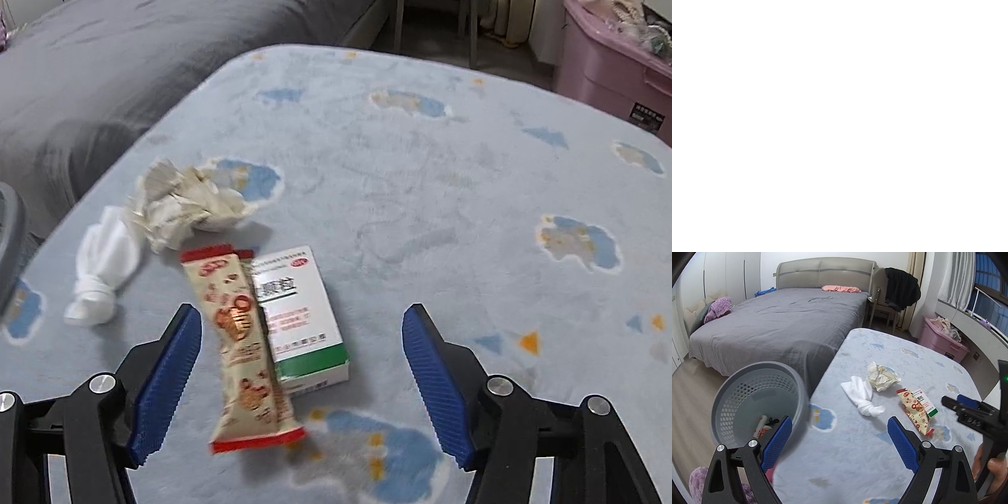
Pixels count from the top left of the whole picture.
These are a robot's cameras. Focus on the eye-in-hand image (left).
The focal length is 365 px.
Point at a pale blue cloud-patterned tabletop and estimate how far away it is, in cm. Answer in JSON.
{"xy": [447, 191], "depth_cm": 27.9}
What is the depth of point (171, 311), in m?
0.231
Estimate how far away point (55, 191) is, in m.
0.401
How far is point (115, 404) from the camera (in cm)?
6.9
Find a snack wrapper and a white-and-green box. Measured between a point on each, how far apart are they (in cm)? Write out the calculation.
Snack wrapper: pixel (243, 345), depth ≈ 17.6 cm
White-and-green box: pixel (305, 316), depth ≈ 19.1 cm
Gap in the image plane ≈ 3.4 cm
Depth gap = 19.1 - 17.6 = 1.5 cm
Straight-line distance = √(gap in the image plane² + depth gap²) = √(3.4² + 1.5²) = 3.7 cm
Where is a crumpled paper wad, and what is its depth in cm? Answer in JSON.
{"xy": [189, 203], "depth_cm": 24.6}
